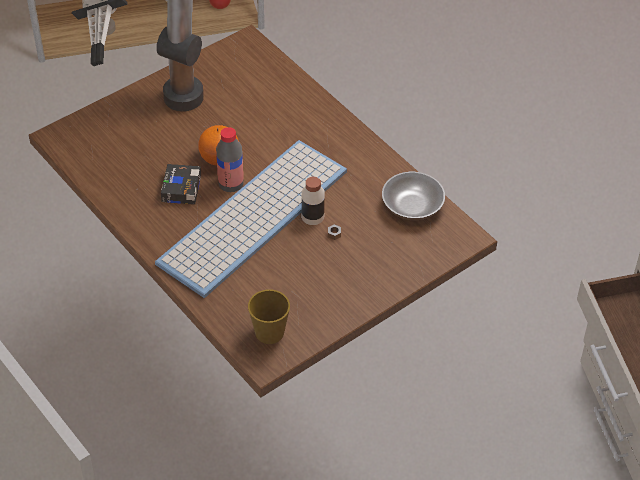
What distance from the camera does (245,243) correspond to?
9.128 ft

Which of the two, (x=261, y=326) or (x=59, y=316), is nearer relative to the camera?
(x=261, y=326)

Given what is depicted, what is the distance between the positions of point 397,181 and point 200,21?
6.211 ft

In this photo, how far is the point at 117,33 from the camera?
4.561m

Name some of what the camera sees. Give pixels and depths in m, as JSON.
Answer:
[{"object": "bottle", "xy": [313, 201], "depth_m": 2.785}, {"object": "cup", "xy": [269, 315], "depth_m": 2.664}]

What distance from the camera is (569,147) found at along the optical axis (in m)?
4.262

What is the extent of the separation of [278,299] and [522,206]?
1627 millimetres

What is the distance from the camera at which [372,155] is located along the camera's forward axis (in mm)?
2967

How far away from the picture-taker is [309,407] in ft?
11.944

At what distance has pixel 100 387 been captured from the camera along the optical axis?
3675 mm

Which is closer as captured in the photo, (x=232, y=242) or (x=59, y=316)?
(x=232, y=242)

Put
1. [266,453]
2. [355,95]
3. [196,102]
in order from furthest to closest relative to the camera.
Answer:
[355,95] > [266,453] > [196,102]

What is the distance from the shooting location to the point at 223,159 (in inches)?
111.23

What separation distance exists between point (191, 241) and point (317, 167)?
0.321 metres

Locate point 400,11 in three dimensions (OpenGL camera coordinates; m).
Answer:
(0.264, 0.751, -4.666)

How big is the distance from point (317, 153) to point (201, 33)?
173.0 cm

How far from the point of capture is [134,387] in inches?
144.73

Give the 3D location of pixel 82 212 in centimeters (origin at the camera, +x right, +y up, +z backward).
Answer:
(-68.1, 7.9, -407.3)
